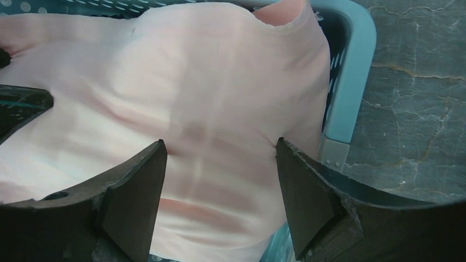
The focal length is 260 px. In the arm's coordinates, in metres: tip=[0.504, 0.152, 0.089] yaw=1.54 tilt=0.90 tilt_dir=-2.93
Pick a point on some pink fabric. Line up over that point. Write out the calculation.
Pink fabric: pixel (199, 76)
Spot straight below the gripper: (221, 145)
Error right in the picture ≈ -0.012 m
Error up in the picture ≈ 0.040 m
Picture right, in the arm's axes = (cos(yaw), sin(yaw)) = (cos(1.54), sin(1.54)) = (0.031, 1.000)
Picture up, in the arm's axes = (-sin(yaw), cos(yaw)) = (-1.000, 0.031)
Move = error right · picture right + error up · picture up = -0.012 · (0.031, 1.000) + 0.040 · (-1.000, 0.031) = (-0.040, -0.011) m
New position = tip + move = (0.504, 0.152) + (-0.040, -0.011) = (0.464, 0.141) m
Distance to move = √((-0.040)² + (-0.011)²) = 0.041 m
Lined up before moving (within 0.02 m)? 0.041 ≥ 0.02, so no
